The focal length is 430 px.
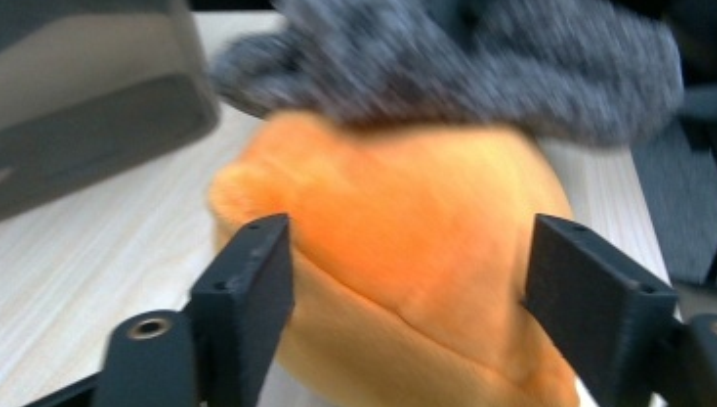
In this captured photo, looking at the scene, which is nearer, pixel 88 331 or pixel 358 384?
pixel 358 384

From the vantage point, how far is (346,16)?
0.366 ft

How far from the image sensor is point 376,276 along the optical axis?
9.5cm

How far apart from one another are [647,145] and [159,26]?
4.474ft

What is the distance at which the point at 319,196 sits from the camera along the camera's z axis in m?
0.10

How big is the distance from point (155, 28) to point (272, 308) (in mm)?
232

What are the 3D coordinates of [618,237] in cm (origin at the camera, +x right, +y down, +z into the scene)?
(13.3, 1.8, 21.1)

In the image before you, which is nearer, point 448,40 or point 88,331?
point 448,40

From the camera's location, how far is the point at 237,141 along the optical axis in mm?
304

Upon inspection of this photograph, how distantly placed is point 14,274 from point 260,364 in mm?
236

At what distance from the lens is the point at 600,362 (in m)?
0.07

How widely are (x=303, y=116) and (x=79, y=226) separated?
0.664 feet

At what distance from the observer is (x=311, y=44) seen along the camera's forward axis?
13.3 cm

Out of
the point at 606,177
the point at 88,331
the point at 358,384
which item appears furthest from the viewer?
the point at 606,177

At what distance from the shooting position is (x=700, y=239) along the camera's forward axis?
0.97 metres

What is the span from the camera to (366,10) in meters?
0.11

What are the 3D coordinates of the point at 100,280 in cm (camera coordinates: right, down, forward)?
(-13.7, 4.1, 22.8)

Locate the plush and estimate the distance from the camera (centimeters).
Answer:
(399, 282), 9.4 centimeters
